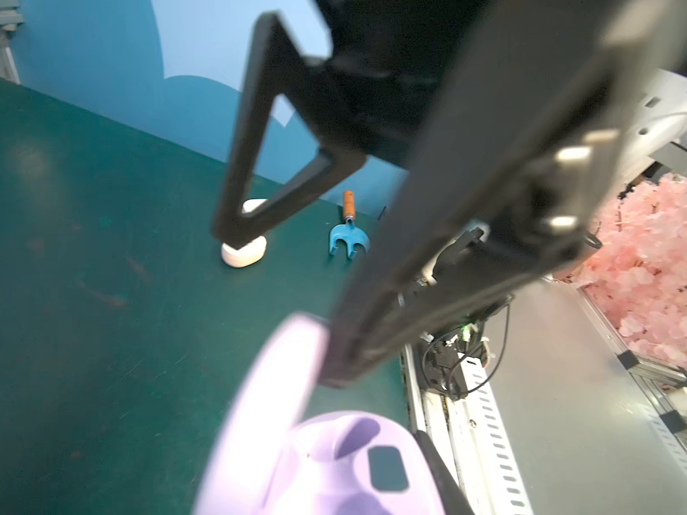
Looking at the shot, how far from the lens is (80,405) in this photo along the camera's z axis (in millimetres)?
216

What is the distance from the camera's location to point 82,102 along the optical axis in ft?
1.771

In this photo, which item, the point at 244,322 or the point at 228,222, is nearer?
the point at 228,222

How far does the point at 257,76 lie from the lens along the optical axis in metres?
0.097

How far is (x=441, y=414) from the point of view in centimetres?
33.5

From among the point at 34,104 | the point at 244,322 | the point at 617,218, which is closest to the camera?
the point at 244,322

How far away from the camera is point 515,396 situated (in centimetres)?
40.2

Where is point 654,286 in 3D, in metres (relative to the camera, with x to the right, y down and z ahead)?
(0.711, 0.062, 0.670)

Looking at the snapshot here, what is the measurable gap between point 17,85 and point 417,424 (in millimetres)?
764

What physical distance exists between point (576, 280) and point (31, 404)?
3.272 ft

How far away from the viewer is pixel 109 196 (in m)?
0.385

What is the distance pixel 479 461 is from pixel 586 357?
0.391 m

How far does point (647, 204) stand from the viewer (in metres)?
0.713

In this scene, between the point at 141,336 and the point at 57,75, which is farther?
the point at 57,75

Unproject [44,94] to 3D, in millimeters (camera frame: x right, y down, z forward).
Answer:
(-528, -268, 533)

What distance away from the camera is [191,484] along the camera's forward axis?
206 millimetres

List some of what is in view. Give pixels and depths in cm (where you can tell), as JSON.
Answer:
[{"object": "pale case", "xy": [243, 249]}, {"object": "blue garden fork", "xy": [348, 236], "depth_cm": 51.3}]

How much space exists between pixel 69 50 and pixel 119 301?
0.466 metres
